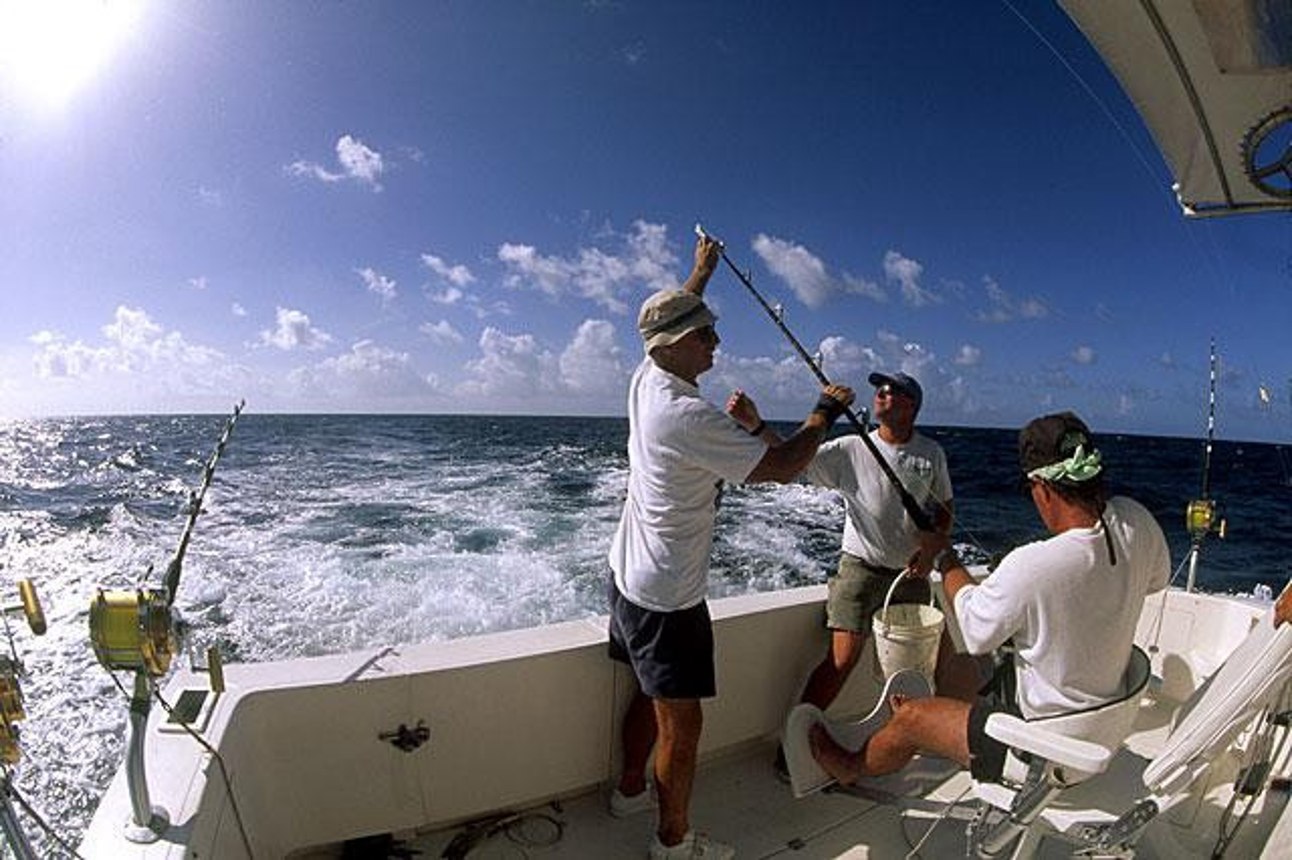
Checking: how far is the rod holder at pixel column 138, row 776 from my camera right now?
around 5.8 ft
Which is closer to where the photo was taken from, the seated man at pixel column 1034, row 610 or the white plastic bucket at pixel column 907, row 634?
the seated man
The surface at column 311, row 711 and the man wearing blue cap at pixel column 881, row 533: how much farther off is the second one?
around 2.5 ft
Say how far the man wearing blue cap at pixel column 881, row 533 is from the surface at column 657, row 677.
around 3.9 ft
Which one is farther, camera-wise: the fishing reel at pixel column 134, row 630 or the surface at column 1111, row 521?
the surface at column 1111, row 521
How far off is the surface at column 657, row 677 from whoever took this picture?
around 8.4 ft
